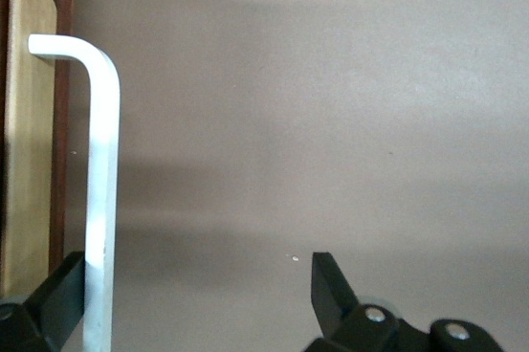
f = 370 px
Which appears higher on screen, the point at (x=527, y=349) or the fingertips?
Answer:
the fingertips
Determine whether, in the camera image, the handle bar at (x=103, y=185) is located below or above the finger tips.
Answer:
above
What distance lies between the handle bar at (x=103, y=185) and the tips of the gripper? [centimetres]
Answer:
6.1
